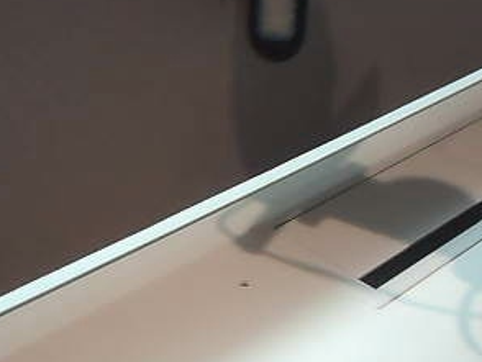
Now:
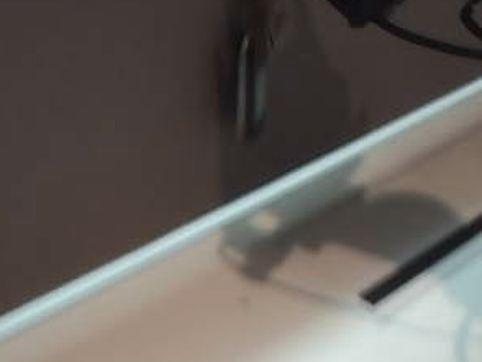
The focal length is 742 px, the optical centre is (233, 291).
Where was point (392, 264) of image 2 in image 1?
[401, 244]
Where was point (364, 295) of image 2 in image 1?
[372, 276]
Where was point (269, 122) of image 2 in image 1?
[274, 98]
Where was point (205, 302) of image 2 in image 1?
[208, 280]
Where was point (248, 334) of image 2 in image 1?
[252, 313]
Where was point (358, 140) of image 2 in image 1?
[362, 122]
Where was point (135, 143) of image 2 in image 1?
[138, 112]
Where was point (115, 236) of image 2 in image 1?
[116, 211]
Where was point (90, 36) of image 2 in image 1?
out of view
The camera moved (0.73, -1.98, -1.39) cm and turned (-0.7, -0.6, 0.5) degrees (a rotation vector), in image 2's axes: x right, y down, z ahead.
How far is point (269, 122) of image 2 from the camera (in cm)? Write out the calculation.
Same point in image 1: (274, 98)
Lens distortion: small
Corrected for the turn = (274, 98) rotated by (0.7, 0.6, -0.5) degrees = (280, 88)
Parallax in y = 88 − 122 = -34 px
Pixels from centre = 88 − 291 = -203 px
Depth = (focal length × move down − pixels from centre × move ahead) / parallax = (742 × (-1.98) − (-203) × (-1.39)) / (-34) = (-1469.16 − 282.17) / (-34) = -1751.33 / (-34) = 51.5 cm
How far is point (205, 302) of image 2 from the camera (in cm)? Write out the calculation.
Same point in image 1: (208, 280)
Lens distortion: small
Corrected for the turn = (208, 280) rotated by (0.7, 0.6, -0.5) degrees = (216, 271)
Parallax in y = 271 − 302 = -31 px
Pixels from centre = 271 − 291 = -20 px
Depth = (focal length × move down − pixels from centre × move ahead) / parallax = (742 × (-1.98) − (-20) × (-1.39)) / (-31) = (-1469.16 − 27.8) / (-31) = -1496.96 / (-31) = 48.3 cm
